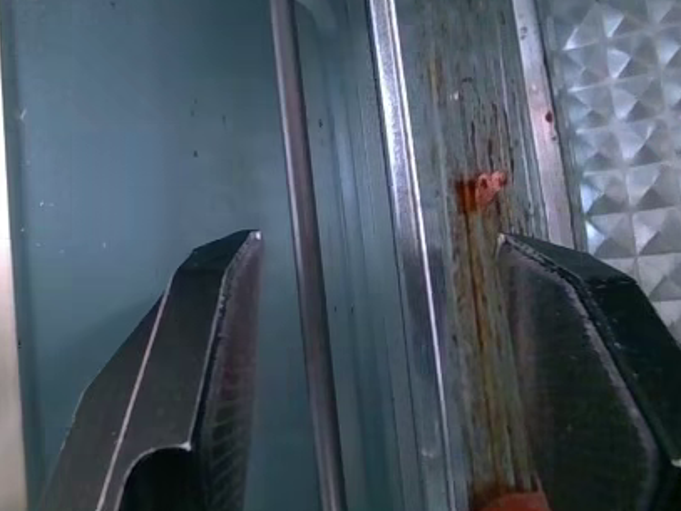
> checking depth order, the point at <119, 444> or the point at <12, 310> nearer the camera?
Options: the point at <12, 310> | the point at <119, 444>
the point at <119, 444>
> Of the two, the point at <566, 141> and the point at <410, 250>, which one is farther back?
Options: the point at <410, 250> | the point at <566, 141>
the point at <566, 141>
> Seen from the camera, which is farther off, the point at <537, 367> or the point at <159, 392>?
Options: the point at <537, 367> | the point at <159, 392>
the point at <537, 367>
